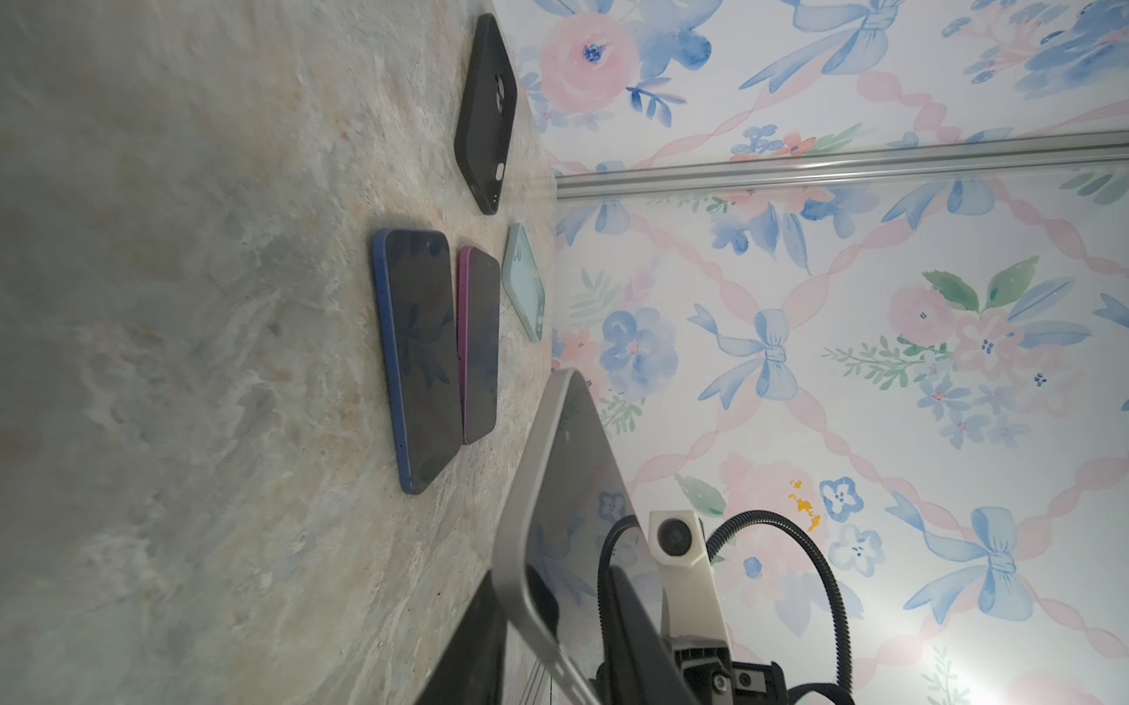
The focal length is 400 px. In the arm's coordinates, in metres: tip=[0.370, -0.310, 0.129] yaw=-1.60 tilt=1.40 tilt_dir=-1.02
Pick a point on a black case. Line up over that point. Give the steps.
Black case: at (488, 111)
Where the gripper would land: (165, 556)
Offset right in the picture ≈ 0.200 m
Offset up in the picture ≈ 0.277 m
Picture right, in the arm's axes = (cos(yaw), sin(yaw)) = (cos(-1.60), sin(-1.60)) = (-0.029, -1.000)
Picture up, in the arm's axes = (-sin(yaw), cos(yaw)) = (1.000, -0.029)
Move = offset right × picture right + offset up × picture up = 0.200 × (-0.029, -1.000) + 0.277 × (1.000, -0.029) = (0.271, -0.208) m
Goal = tip + move = (0.370, -0.310) + (0.271, -0.208) = (0.641, -0.518) m
Distance to move = √(0.271² + (-0.208)²) = 0.342 m
Lined up to begin with (within 0.02 m)? 0.342 ≥ 0.02, so no
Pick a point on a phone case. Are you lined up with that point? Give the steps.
Phone case: at (519, 268)
Where the gripper would land: (165, 556)
Offset right in the picture ≈ 0.317 m
Offset up in the picture ≈ 0.185 m
Picture right, in the arm's axes = (cos(yaw), sin(yaw)) = (cos(-1.60), sin(-1.60)) = (-0.029, -1.000)
Picture up, in the arm's axes = (-sin(yaw), cos(yaw)) = (1.000, -0.029)
Move = offset right × picture right + offset up × picture up = 0.317 × (-0.029, -1.000) + 0.185 × (1.000, -0.029) = (0.176, -0.322) m
Goal = tip + move = (0.370, -0.310) + (0.176, -0.322) = (0.546, -0.632) m
Distance to move = √(0.176² + (-0.322)²) = 0.367 m
Lined up (within 0.02 m)? 0.367 ≥ 0.02, so no
